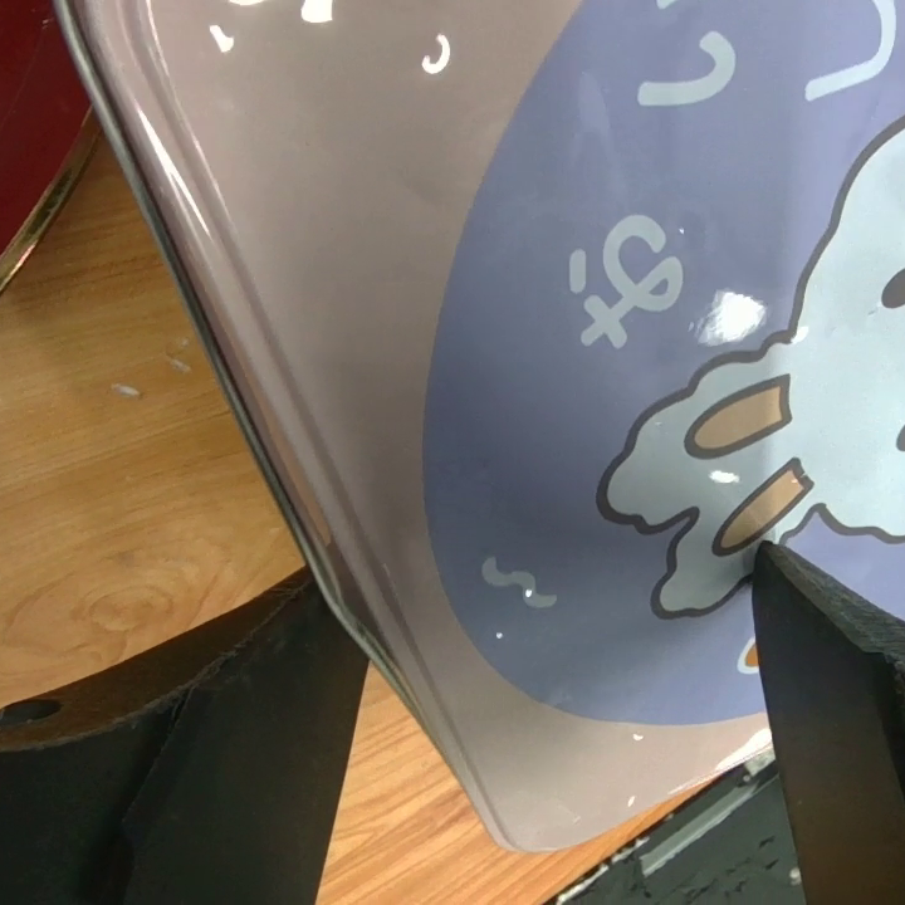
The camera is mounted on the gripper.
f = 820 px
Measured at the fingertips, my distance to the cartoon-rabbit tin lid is 63 millimeters.
